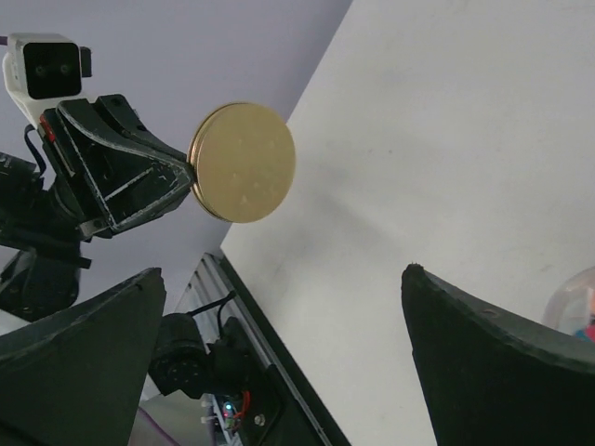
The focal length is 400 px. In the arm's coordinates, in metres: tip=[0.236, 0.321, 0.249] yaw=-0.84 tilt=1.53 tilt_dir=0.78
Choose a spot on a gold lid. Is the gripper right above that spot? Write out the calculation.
Gold lid: at (243, 153)
Where the gripper would land: (559, 378)
Gap right in the picture: about -0.060 m
Gap up in the picture: about 0.121 m
Picture right, in the arm's axes = (cos(yaw), sin(yaw)) = (cos(-0.84), sin(-0.84)) = (0.667, -0.745)
Picture up, in the arm's axes = (-sin(yaw), cos(yaw)) = (0.745, 0.667)
Move = gap right * picture right + gap up * picture up = -0.060 * (0.667, -0.745) + 0.121 * (0.745, 0.667) = (0.050, 0.125) m
New position = tip + move = (0.236, 0.321) + (0.050, 0.125) = (0.286, 0.446) m
Length of the move = sqrt(0.050^2 + 0.125^2) = 0.135 m
Lined up (within 0.02 m)? 0.135 >= 0.02, so no
